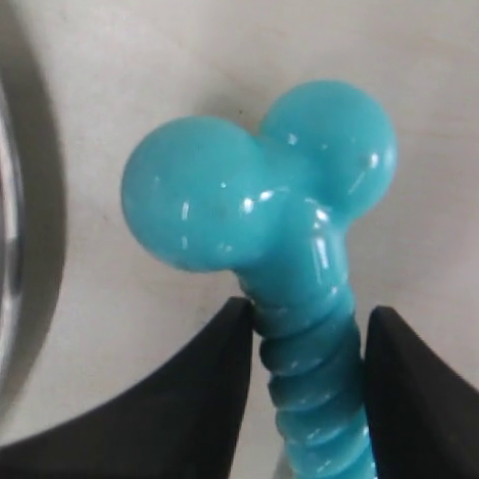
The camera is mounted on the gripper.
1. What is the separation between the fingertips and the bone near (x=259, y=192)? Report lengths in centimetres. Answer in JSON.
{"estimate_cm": 4.4}
